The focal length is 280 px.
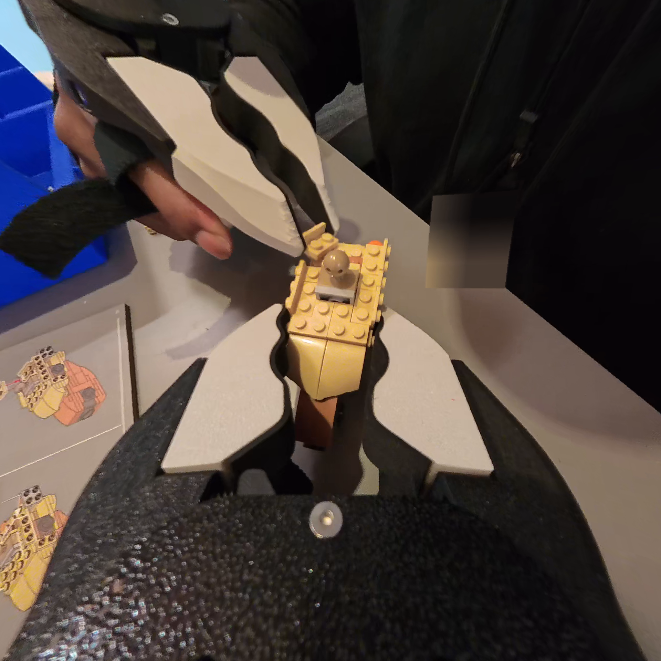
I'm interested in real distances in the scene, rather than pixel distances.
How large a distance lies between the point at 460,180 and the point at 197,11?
0.592 ft

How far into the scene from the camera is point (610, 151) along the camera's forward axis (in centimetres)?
13.5

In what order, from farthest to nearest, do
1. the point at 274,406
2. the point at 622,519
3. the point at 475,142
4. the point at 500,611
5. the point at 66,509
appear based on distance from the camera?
the point at 475,142
the point at 66,509
the point at 622,519
the point at 274,406
the point at 500,611

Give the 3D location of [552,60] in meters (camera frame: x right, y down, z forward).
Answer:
(0.113, -0.137, 0.141)

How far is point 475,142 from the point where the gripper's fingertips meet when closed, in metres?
0.161

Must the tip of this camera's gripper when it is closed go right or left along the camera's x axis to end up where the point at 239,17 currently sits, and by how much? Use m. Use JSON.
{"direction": "left", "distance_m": 0.045}

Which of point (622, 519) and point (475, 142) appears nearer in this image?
point (622, 519)

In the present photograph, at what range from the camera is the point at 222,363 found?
0.294 feet

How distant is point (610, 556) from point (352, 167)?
314 millimetres

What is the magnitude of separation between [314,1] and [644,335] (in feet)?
1.204

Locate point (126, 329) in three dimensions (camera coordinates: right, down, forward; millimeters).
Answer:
(-147, 0, 199)

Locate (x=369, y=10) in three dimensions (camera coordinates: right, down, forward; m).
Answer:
(0.031, -0.257, 0.222)

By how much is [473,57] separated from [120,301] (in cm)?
29.4

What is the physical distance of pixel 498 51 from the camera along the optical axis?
15.7cm

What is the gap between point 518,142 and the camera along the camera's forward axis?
0.164 m

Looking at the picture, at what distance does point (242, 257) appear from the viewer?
0.743 ft

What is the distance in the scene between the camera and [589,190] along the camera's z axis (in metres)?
0.148

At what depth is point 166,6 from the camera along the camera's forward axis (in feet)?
0.374

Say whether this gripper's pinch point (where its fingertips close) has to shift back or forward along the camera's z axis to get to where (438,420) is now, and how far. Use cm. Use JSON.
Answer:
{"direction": "back", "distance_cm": 7.1}

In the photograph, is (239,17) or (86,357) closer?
(239,17)

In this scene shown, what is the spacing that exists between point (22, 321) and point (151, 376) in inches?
5.13

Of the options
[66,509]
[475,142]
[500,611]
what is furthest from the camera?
[475,142]

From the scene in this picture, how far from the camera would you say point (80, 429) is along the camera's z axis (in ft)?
0.551

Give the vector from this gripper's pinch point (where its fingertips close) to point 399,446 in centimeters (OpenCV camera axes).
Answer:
(1.7, 3.8, -7.7)

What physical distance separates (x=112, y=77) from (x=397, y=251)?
0.176 m

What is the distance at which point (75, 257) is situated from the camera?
0.222 metres

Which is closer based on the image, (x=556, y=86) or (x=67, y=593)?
(x=67, y=593)
